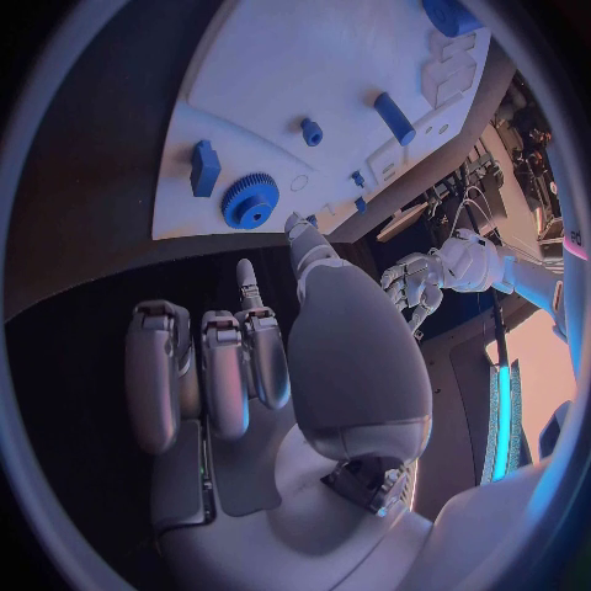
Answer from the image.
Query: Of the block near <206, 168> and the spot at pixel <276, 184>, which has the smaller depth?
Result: the block near <206, 168>
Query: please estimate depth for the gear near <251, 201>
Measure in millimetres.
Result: 146 mm
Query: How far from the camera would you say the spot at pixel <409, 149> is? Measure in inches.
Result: 7.4 in
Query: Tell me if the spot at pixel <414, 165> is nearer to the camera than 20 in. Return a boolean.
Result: true
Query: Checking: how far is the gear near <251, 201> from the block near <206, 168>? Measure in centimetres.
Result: 6.9 cm
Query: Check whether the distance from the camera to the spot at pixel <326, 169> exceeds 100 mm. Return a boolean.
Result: true
